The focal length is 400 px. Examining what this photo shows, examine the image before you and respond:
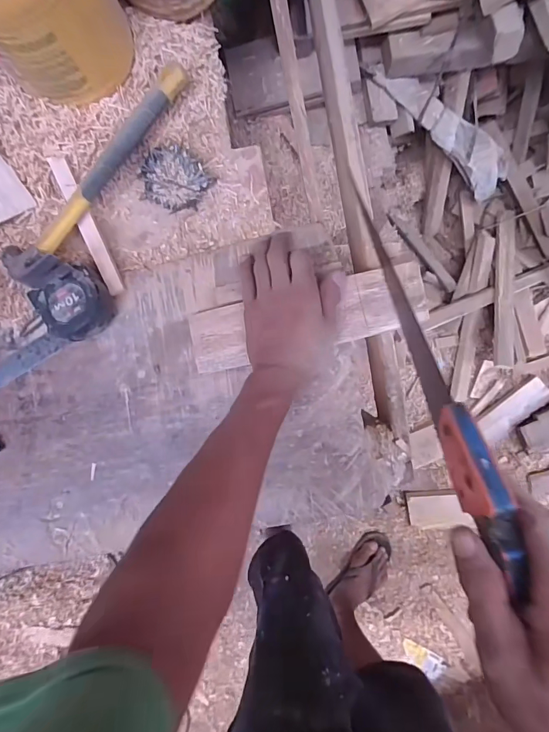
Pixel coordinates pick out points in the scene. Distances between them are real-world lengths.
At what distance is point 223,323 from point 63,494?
306mm

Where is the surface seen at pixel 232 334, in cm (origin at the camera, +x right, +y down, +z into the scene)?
(-5.0, -3.7, 47.2)

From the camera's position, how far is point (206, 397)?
0.499 m

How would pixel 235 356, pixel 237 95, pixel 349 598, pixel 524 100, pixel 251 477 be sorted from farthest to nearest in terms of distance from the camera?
1. pixel 349 598
2. pixel 524 100
3. pixel 237 95
4. pixel 235 356
5. pixel 251 477

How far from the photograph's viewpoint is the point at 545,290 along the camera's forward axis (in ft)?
3.450

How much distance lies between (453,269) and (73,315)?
0.979 meters

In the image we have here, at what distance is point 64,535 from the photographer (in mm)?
520

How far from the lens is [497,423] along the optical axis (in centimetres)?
105.2

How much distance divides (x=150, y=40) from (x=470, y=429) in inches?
23.36

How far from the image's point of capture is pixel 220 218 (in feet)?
1.745

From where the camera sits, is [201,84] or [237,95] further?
[237,95]

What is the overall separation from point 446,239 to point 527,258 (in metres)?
0.211

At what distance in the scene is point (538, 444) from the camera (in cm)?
102.7

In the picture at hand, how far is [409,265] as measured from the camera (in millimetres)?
460

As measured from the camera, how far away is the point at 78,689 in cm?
20.1

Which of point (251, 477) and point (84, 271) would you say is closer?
point (251, 477)

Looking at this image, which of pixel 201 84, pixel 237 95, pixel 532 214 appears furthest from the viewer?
pixel 532 214

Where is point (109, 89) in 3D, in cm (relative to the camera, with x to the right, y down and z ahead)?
(-20.9, -35.1, 50.7)

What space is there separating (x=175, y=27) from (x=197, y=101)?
0.095 meters

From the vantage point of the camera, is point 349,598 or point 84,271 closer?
point 84,271

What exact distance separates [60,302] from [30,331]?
3.32 inches

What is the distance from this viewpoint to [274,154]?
878mm

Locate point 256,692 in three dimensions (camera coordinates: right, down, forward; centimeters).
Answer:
(-2.5, 44.9, 54.9)
